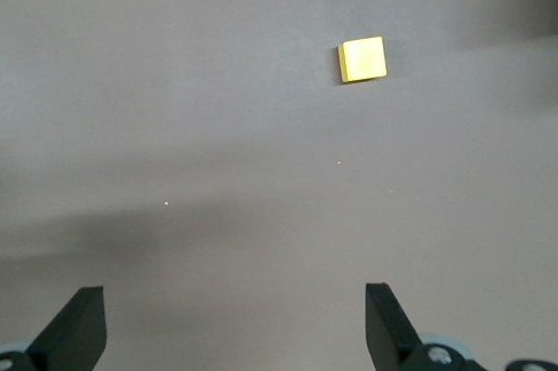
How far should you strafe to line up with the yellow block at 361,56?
From here, 5.3 in right.

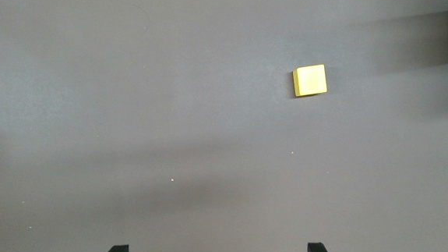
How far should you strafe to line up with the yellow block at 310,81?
From here, 5.6 in right.

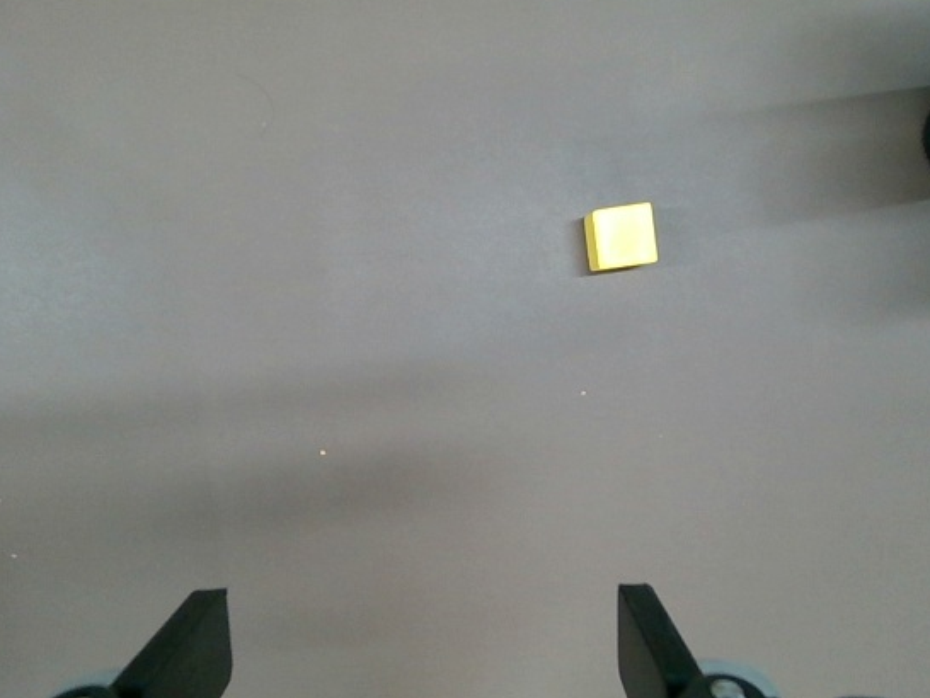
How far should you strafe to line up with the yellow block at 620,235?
From here, 5.5 in right.

